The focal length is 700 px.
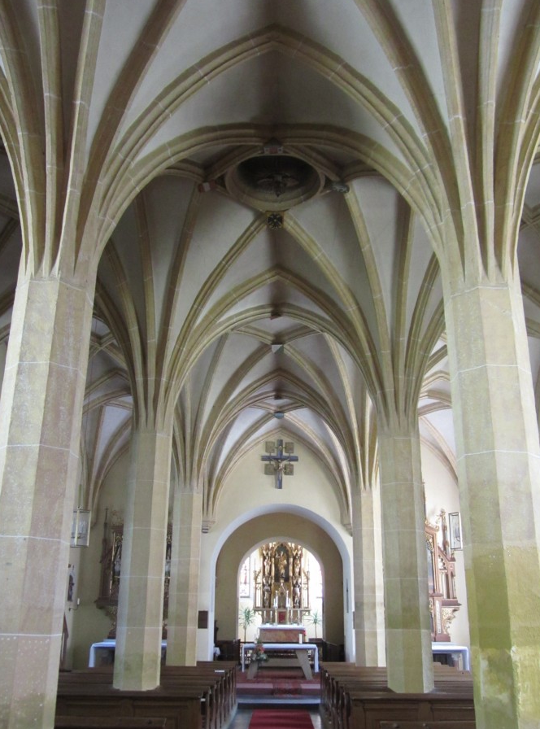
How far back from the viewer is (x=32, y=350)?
7.16 metres

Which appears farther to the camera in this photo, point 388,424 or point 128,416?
point 128,416

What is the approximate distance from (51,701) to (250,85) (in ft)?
27.8

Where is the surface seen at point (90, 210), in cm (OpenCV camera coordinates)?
(-204, -175, 796)

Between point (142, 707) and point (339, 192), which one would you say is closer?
point (142, 707)

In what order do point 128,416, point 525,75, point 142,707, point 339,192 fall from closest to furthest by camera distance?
point 525,75 → point 142,707 → point 339,192 → point 128,416

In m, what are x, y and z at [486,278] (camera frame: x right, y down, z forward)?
(2.37, -0.94, 7.62)

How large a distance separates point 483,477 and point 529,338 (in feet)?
38.5

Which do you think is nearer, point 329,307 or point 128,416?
point 329,307

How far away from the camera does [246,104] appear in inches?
418

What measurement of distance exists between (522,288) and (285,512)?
17650 millimetres

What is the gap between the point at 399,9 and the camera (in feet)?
27.1

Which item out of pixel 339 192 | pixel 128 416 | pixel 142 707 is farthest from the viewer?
pixel 128 416

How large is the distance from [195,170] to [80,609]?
1820 cm

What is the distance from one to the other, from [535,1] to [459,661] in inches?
837

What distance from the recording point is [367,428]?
19.1 metres

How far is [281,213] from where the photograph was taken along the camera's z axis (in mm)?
13100

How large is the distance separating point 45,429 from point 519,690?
507 centimetres

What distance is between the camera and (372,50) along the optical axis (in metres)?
8.88

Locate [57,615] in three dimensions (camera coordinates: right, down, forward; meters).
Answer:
(-2.02, 2.38, 6.56)

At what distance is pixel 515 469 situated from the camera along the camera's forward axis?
6.84 meters

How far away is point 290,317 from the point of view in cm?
1657

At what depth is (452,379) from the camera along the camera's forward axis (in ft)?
25.0
